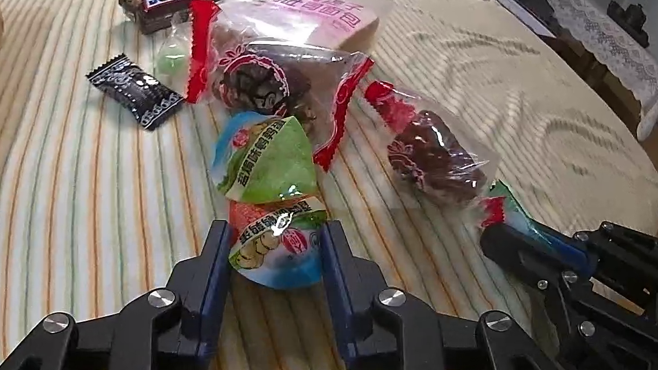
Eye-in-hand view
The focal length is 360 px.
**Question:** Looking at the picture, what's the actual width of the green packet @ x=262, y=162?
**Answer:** Probably around 37 mm.

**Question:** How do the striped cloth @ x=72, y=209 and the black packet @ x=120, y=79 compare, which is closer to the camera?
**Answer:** the striped cloth

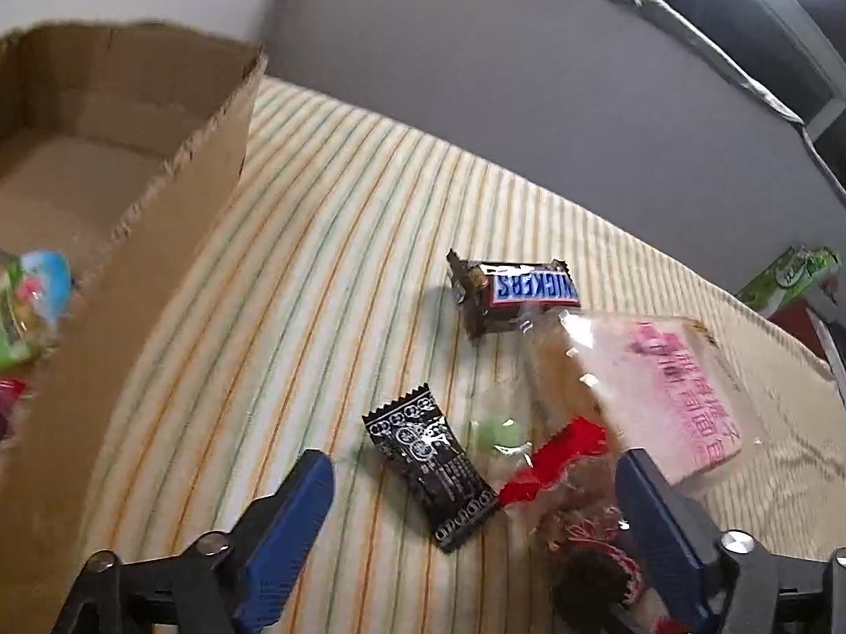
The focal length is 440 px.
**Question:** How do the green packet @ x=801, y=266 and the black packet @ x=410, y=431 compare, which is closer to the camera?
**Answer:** the black packet

